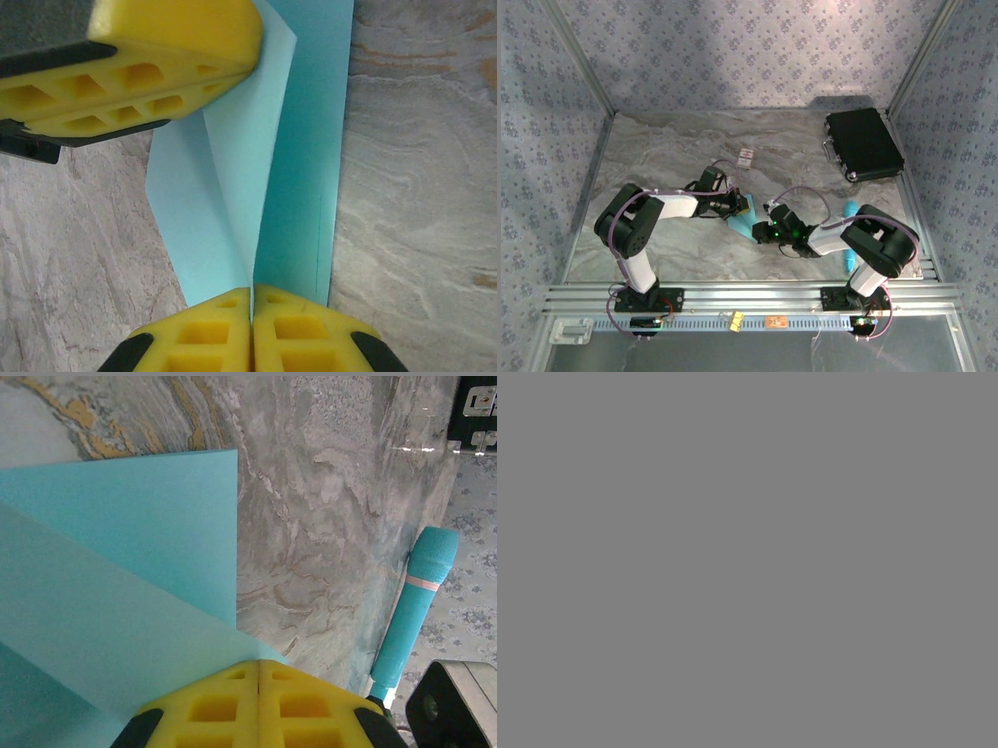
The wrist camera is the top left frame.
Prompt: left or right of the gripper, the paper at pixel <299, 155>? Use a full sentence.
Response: Measured against the claw, the paper at pixel <299, 155> lies right.

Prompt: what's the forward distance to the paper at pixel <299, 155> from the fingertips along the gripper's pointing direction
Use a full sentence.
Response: In the pointing direction, the distance still to close between the jaws and the paper at pixel <299, 155> is 0.8 in.

